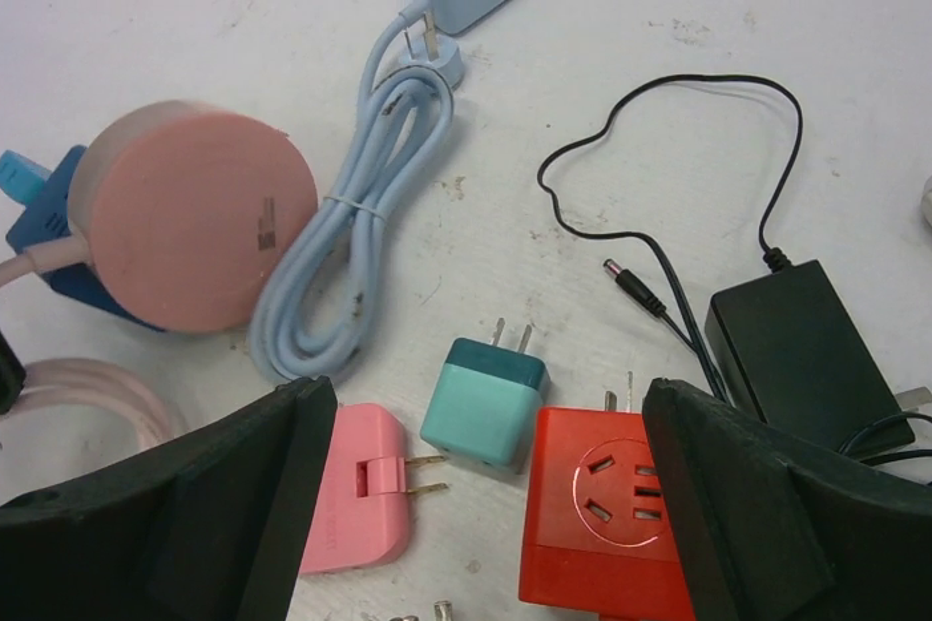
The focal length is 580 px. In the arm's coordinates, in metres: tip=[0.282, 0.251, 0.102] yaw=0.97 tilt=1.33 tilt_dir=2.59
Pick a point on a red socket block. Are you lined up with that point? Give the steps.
Red socket block: at (605, 519)
Spot straight below the gripper: (538, 467)
Offset right in the picture ≈ 0.026 m
Offset up in the picture ≈ -0.028 m
Picture right, in the arm's axes = (cos(yaw), sin(yaw)) = (cos(0.97), sin(0.97)) = (0.565, 0.825)
Picture up, in the arm's axes = (-sin(yaw), cos(yaw)) = (-0.825, 0.565)
Move = offset right * picture right + offset up * picture up = 0.026 * (0.565, 0.825) + (-0.028) * (-0.825, 0.565) = (0.038, 0.006) m
New position = tip + move = (0.282, 0.251) + (0.038, 0.006) = (0.320, 0.257) m
Distance to move = sqrt(0.038^2 + 0.006^2) = 0.038 m
Lined up (within 0.02 m)? 0.038 >= 0.02, so no
